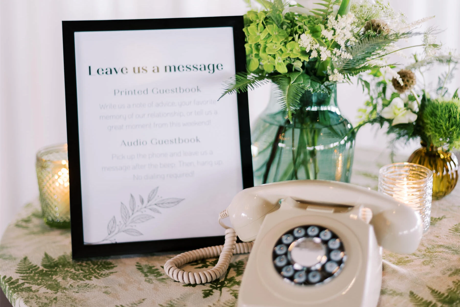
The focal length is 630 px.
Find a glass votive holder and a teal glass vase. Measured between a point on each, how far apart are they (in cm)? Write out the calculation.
Glass votive holder: pixel (54, 185), depth ≈ 80.5 cm
Teal glass vase: pixel (302, 141), depth ≈ 79.1 cm
Difference in the image plane ≈ 31.9 cm
Depth difference = 80.5 - 79.1 = 1.4 cm
Total distance = sqrt(difference in the image plane^2 + depth difference^2) = sqrt(31.9^2 + 1.4^2) = 31.9 cm
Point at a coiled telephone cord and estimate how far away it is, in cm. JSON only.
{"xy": [207, 254], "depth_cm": 76.3}
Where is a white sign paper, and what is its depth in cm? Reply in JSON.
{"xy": [156, 132], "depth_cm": 76.9}
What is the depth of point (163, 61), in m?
0.77
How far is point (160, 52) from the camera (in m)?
0.77
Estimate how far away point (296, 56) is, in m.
0.73
